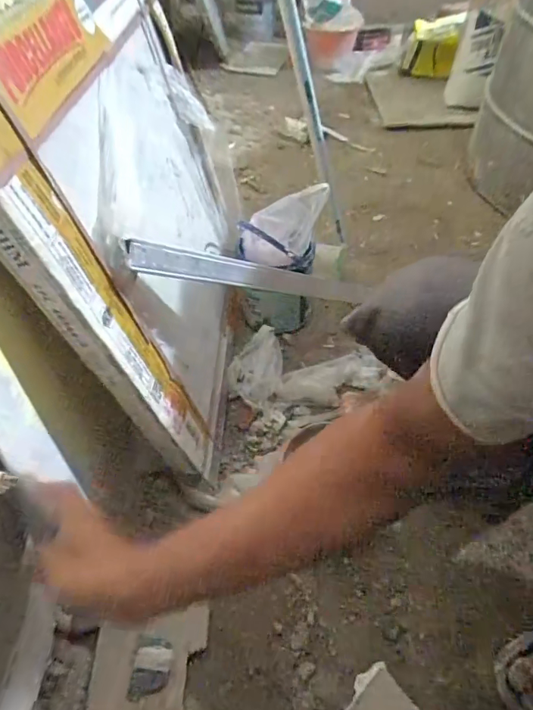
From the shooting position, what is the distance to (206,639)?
59.8 centimetres

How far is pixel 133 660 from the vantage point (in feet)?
1.88

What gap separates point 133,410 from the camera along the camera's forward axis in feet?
1.83

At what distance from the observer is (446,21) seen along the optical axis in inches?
61.65

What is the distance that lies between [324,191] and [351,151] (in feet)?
2.62

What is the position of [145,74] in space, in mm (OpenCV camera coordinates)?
(-176, -409, 669)

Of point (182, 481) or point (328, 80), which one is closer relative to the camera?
point (182, 481)

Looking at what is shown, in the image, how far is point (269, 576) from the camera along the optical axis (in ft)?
2.15

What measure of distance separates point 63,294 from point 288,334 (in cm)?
57.3

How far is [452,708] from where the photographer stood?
55.5 centimetres

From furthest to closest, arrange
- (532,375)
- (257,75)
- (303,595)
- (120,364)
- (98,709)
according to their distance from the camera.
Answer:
(257,75) > (303,595) > (98,709) > (120,364) > (532,375)

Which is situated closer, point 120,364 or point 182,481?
point 120,364

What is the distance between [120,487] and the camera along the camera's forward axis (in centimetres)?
67.8

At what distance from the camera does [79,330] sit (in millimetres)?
452

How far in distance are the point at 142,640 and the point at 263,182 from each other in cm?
117.7

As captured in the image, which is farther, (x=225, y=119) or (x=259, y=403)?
(x=225, y=119)

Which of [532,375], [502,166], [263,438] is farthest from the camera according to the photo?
[502,166]

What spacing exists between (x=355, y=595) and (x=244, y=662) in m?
0.17

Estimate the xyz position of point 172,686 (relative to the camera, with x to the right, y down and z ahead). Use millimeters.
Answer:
(-117, 412, 570)

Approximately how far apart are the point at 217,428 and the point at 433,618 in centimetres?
42.7

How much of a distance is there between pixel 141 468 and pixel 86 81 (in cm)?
49.8

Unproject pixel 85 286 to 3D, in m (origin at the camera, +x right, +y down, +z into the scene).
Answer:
(-0.173, -0.066, 0.439)

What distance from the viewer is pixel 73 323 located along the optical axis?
0.45 m
